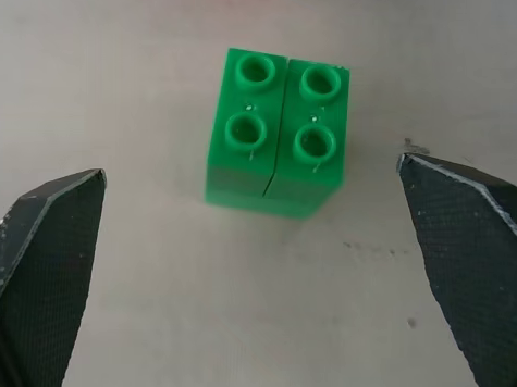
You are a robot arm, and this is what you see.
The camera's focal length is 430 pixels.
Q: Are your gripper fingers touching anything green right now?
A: No, the fingers are clear of everything green.
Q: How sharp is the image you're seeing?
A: It is somewhat soft and slightly blurry.
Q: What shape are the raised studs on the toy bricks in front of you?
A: Round, hollow cylinders
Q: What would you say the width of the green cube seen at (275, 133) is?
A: 31 mm
